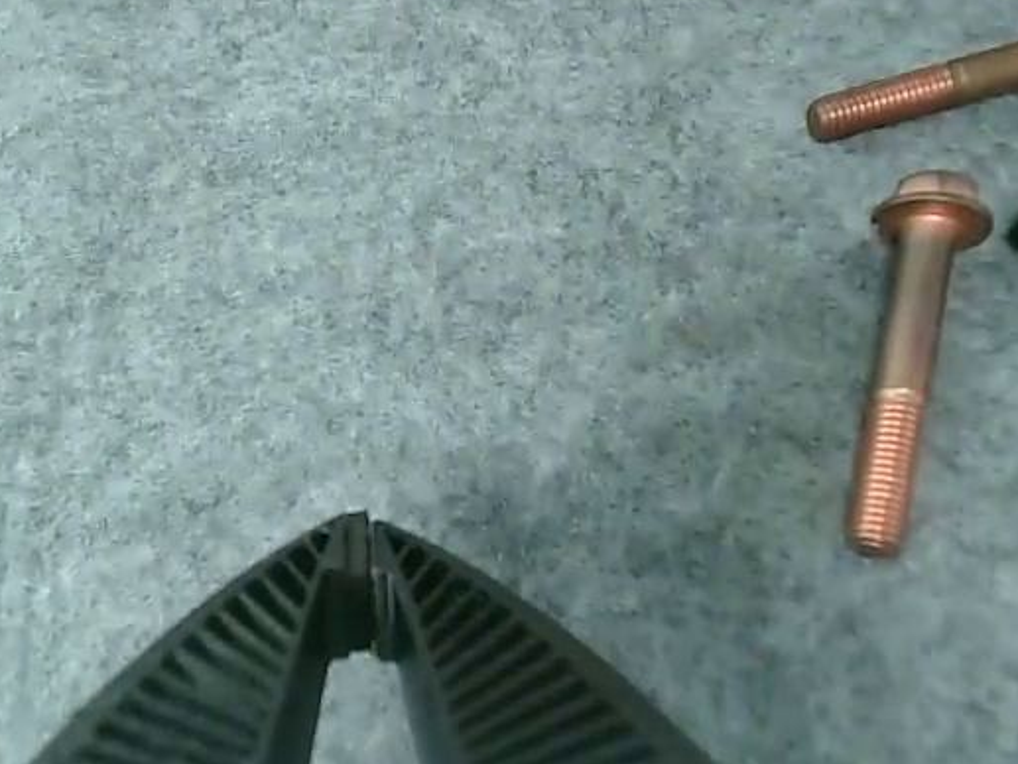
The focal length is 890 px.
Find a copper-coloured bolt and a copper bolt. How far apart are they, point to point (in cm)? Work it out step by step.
Copper-coloured bolt: at (932, 219), depth ≈ 17.0 cm
Copper bolt: at (1015, 67), depth ≈ 18.6 cm
Offset across the image ≈ 4.4 cm
Depth offset = 18.6 - 17.0 = 1.6 cm
Straight-line distance = √(offset across the image² + depth offset²) = √(4.4² + 1.6²) = 4.7 cm
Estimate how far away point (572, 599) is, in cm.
16.3
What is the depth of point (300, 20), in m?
0.224
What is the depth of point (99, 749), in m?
0.084
